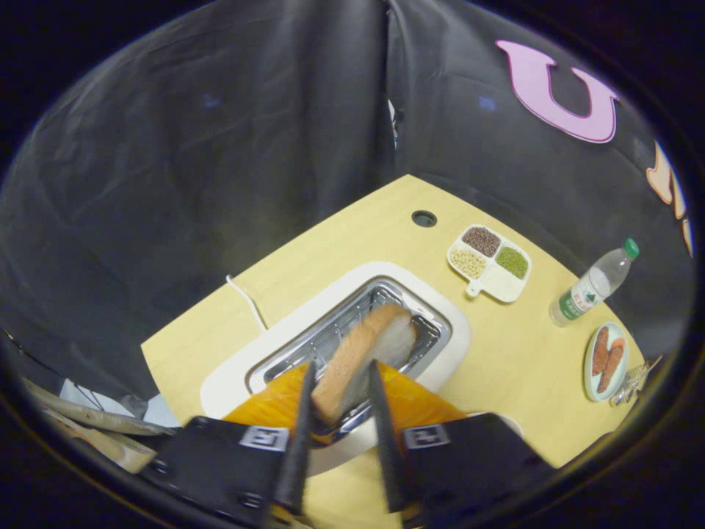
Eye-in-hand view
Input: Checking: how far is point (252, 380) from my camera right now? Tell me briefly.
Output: It's 140 mm away.
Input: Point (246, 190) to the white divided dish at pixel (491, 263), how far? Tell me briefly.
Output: I'd say 578 mm.
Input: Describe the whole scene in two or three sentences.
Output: A gripper with orange and black fingers reaches over a pale yellow table, where a slice of bread sits in a white appliance with a metal interior. Further along the table are a divided dish holding small beans or grains, a clear bottle with a green cap, and a small dish of reddish-brown food. Dark fabric hangs around the table, with large pastel letters on it at the right.
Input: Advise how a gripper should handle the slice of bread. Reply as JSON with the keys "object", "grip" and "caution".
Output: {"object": "slice of bread", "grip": "pinch it gently across its flat faces and lift it straight up", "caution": "use light force so it does not get crushed or torn, and avoid touching the metal parts, which may be hot"}
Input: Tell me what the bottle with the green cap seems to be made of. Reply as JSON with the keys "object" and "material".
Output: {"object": "bottle with green cap", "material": "clear plastic"}
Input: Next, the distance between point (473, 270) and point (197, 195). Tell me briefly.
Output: Close to 613 mm.
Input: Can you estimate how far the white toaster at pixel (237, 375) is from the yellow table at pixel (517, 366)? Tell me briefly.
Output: Looks like 372 mm.
